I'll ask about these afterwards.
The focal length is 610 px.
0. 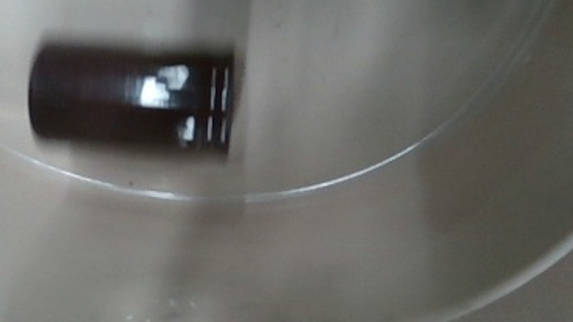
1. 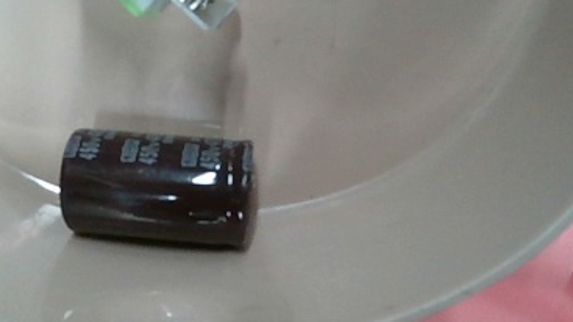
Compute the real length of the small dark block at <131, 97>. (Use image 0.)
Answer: 6.1 cm
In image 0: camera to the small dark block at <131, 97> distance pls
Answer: 18.1 cm
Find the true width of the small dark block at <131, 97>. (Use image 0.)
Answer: 3.1 cm
